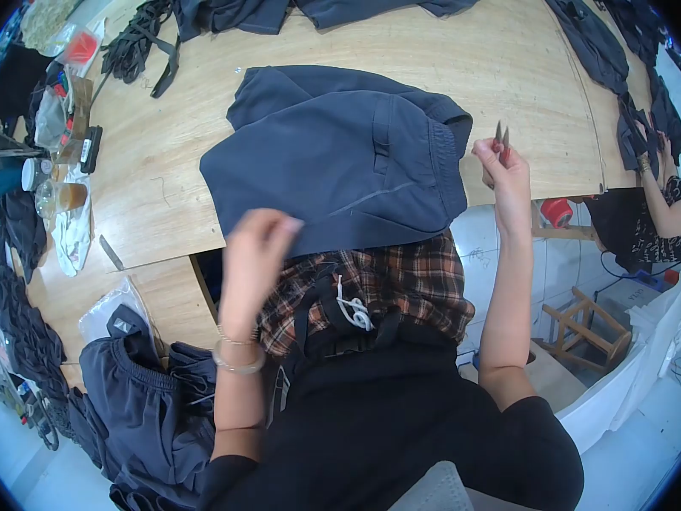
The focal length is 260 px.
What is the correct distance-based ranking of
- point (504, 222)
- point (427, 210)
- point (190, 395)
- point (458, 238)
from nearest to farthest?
1. point (504, 222)
2. point (427, 210)
3. point (190, 395)
4. point (458, 238)

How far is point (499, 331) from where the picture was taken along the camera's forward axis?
0.316 metres

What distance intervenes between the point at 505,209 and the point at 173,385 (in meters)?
0.592

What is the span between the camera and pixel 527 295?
29.0 cm

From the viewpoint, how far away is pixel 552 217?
1.871ft

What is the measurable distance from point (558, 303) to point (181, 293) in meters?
1.958

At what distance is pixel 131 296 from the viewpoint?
446mm

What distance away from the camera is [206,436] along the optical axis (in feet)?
1.020

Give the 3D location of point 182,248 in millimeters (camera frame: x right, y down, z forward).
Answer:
(-280, -12, 402)

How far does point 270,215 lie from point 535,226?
3.992 feet

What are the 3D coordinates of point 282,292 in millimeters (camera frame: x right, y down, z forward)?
(-97, 62, 425)

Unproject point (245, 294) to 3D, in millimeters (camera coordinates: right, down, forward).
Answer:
(-105, 43, 274)

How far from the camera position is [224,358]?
289 millimetres

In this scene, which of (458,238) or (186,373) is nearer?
(186,373)

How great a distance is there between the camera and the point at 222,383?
0.296 meters

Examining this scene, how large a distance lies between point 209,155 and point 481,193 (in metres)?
0.449

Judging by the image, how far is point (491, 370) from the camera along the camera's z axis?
320 millimetres

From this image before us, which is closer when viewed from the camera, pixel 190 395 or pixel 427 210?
pixel 427 210

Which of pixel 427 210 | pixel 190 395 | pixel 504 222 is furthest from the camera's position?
pixel 190 395

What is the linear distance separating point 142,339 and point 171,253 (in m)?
0.260

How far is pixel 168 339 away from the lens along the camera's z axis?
0.492m

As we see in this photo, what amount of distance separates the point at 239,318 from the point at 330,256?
0.196 m

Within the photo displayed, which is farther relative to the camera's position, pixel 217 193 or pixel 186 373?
pixel 186 373
